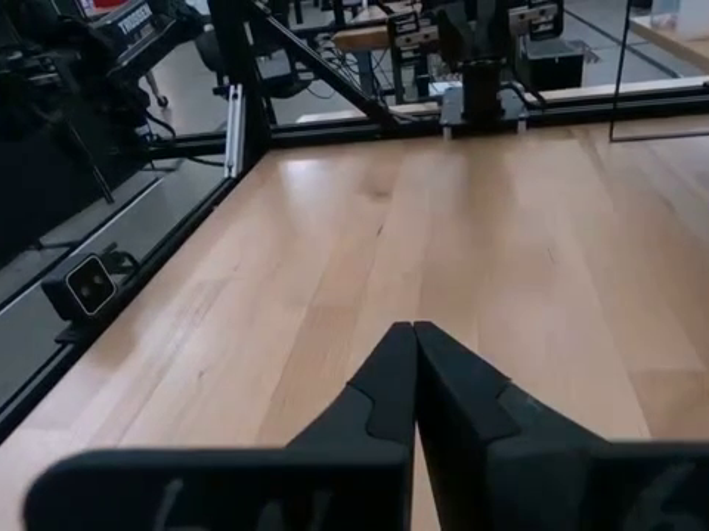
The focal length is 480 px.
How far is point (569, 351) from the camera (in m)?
0.330
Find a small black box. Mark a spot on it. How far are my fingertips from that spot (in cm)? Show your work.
Where the fingertips would meet: pixel (419, 347), depth ~ 10.9 cm
Small black box: pixel (79, 286), depth ~ 41.4 cm
Forward = object depth - fingertip depth = 41.4 - 10.9 = 30.5 cm
Right of the fingertips ~ -26.8 cm
Down from the fingertips ~ 0.0 cm
Total distance = sqrt(forward**2 + right**2 + down**2) = sqrt(30.5**2 + (-26.8)**2 + 0.0**2) = 40.6 cm
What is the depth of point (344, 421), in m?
0.064
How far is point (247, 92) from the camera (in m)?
0.731
